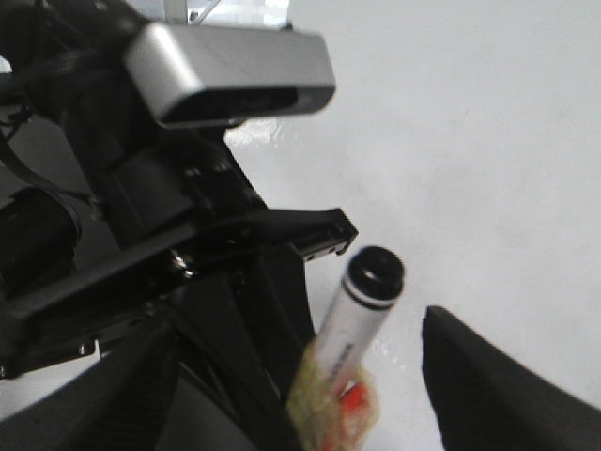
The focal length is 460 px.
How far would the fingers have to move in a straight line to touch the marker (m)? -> About 0.022 m
